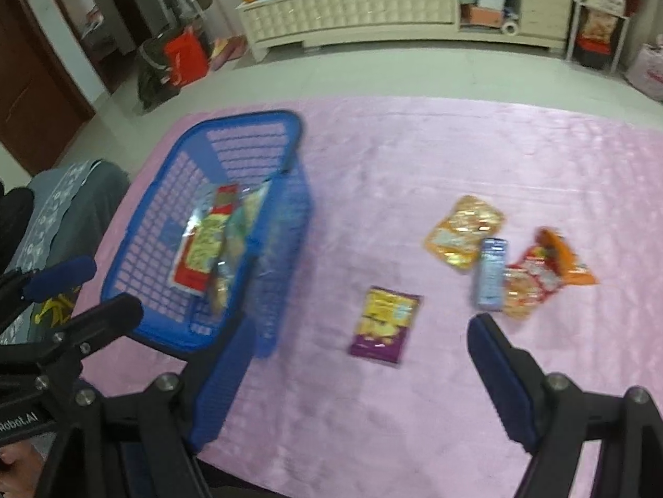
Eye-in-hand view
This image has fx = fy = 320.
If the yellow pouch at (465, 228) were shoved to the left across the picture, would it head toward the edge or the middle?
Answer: the middle
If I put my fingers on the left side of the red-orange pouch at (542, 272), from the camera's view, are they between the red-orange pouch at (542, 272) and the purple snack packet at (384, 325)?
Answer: yes
